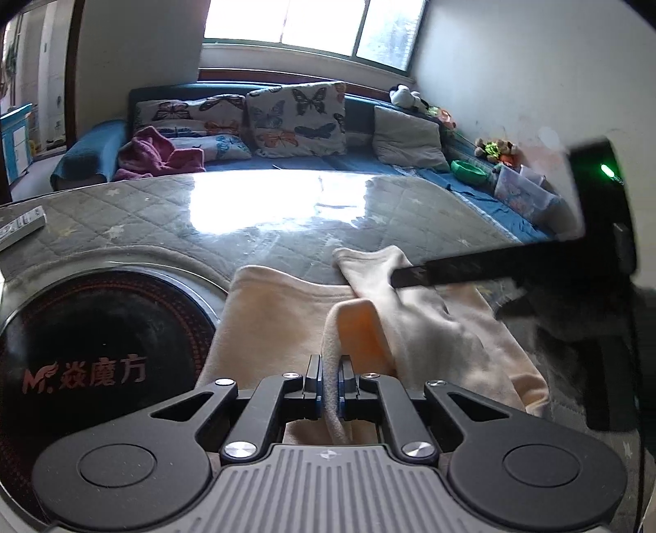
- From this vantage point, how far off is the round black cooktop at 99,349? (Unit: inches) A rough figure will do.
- 7 inches.
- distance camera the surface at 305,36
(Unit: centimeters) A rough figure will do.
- 192 centimeters.
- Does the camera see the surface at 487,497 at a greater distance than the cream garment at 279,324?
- No.
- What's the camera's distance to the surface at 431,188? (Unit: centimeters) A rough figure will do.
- 58 centimeters.
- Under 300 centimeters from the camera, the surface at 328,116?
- Yes.
